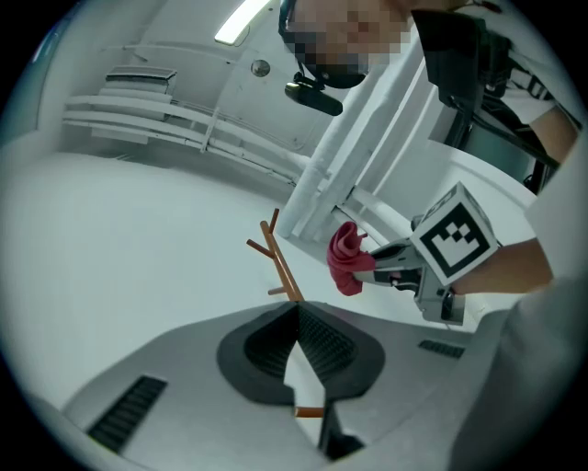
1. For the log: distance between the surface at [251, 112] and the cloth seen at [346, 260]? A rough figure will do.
The distance is about 176 cm.
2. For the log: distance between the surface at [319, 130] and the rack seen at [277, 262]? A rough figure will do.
The distance is about 181 cm.
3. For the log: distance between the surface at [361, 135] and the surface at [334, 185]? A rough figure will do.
The distance is about 34 cm.
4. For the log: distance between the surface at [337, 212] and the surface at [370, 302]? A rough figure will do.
The distance is about 65 cm.
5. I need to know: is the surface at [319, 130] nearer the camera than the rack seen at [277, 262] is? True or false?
False.
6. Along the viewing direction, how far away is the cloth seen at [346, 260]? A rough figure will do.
Looks like 20 cm.
